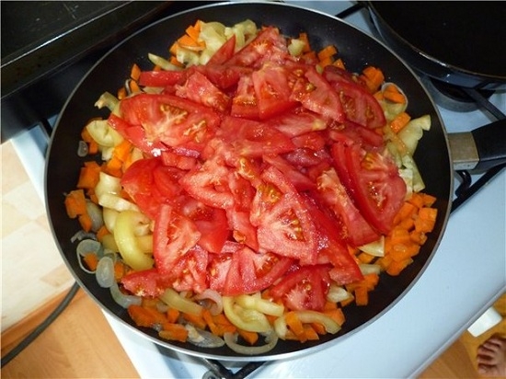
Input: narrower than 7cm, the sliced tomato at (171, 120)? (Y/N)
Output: Y.
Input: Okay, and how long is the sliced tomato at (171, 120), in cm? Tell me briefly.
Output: It's about 6.8cm long.
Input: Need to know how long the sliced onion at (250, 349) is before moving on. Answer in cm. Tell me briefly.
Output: 3.3cm, roughly.
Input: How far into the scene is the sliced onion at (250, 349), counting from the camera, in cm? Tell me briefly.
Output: Somewhere near 54.3cm.
